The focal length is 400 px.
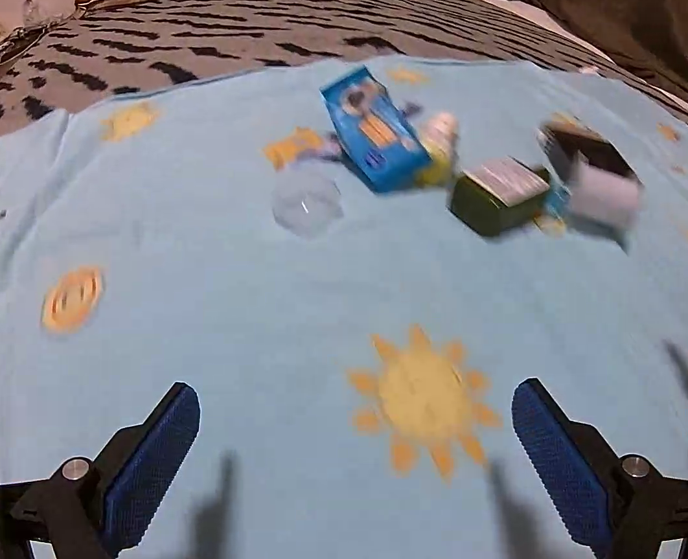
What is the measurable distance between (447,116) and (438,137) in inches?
1.96

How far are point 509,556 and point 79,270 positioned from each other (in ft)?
0.849

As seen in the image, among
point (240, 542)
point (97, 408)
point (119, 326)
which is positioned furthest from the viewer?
point (119, 326)

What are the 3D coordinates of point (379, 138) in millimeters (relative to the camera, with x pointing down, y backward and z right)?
(-93, -252, 23)

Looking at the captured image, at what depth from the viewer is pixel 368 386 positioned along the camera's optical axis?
165 millimetres

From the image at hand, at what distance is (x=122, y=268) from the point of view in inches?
7.98

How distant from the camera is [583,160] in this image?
0.741 ft

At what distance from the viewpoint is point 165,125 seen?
1.031 feet

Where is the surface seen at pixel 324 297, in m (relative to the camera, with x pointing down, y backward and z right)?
(0.009, -0.196, -0.010)

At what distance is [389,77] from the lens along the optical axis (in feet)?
1.262

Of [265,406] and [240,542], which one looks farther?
[265,406]

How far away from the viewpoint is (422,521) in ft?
0.415

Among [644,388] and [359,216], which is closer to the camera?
[644,388]

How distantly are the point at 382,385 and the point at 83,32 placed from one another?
113.8 centimetres

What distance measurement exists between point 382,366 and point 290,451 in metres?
0.055

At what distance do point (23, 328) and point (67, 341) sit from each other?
38mm

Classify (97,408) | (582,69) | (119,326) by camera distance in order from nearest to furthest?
(97,408) < (119,326) < (582,69)

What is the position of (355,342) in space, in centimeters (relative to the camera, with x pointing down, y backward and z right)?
(2.8, -17.9, 0.5)

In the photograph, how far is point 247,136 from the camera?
0.299 m

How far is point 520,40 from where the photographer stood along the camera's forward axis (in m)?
0.678

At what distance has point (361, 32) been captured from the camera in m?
0.538

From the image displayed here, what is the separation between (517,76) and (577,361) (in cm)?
42.8

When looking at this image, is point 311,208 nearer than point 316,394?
No
